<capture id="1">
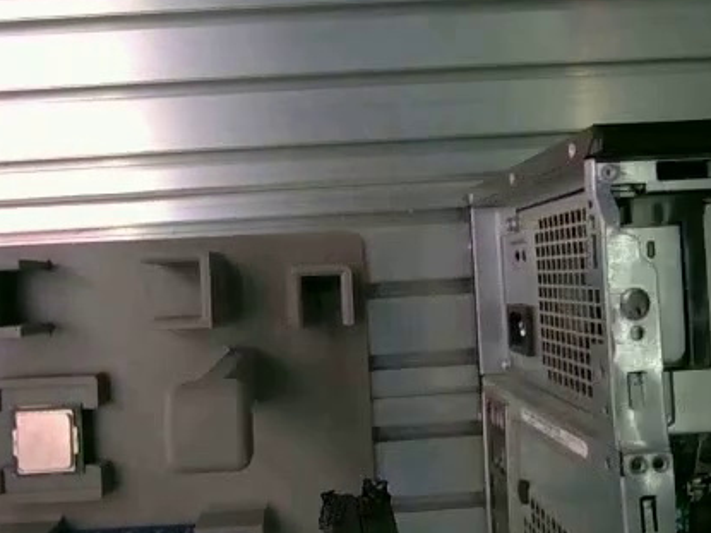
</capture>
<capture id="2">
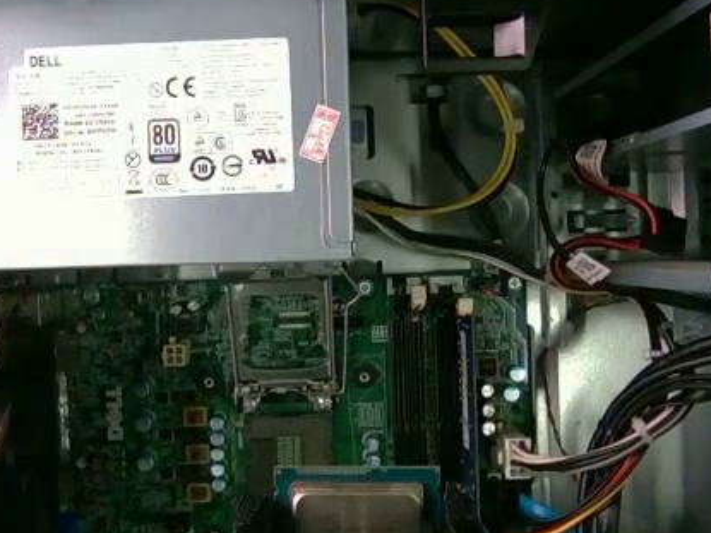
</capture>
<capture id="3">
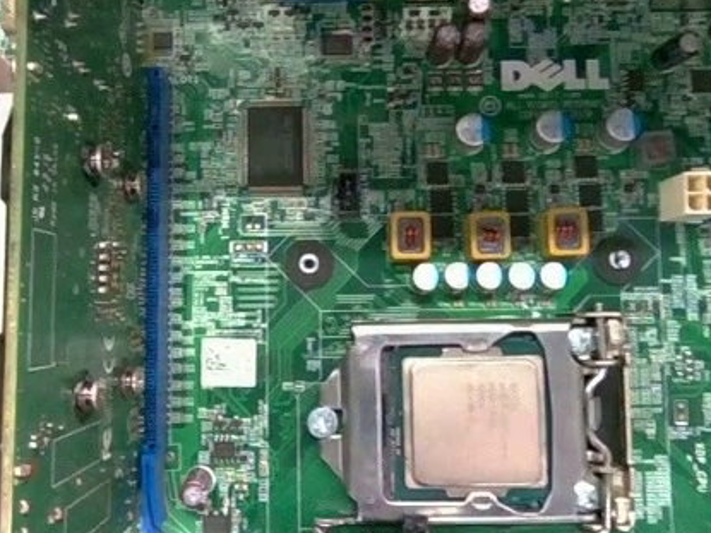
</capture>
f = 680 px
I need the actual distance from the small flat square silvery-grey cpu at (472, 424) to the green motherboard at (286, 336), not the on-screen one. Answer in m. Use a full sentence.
The distance of the small flat square silvery-grey cpu at (472, 424) from the green motherboard at (286, 336) is about 0.048 m.
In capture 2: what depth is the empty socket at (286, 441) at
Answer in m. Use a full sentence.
The empty socket at (286, 441) sits 0.326 m from the camera.
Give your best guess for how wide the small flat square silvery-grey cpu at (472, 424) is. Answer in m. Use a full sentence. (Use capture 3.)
Side to side, the width of the small flat square silvery-grey cpu at (472, 424) is about 0.032 m.
